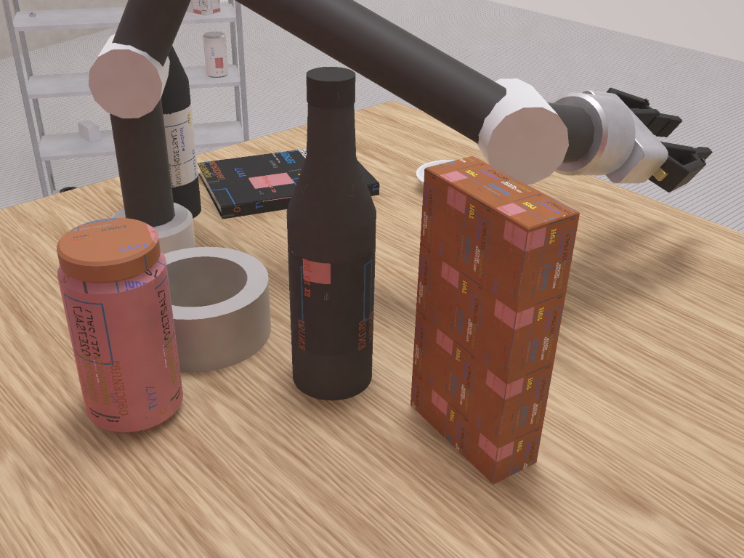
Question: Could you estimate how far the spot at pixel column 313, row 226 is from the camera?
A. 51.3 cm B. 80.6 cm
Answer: A. 51.3 cm

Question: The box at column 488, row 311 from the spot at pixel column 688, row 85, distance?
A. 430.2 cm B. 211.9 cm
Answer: A. 430.2 cm

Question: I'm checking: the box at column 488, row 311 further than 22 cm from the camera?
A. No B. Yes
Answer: B. Yes

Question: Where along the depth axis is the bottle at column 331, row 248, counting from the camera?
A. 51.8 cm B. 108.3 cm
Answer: A. 51.8 cm

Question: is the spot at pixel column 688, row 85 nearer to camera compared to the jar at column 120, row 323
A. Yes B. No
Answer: B. No

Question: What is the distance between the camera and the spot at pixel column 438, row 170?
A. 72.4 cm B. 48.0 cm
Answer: B. 48.0 cm

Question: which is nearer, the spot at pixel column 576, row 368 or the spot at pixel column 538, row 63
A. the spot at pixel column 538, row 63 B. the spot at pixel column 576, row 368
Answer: B. the spot at pixel column 576, row 368

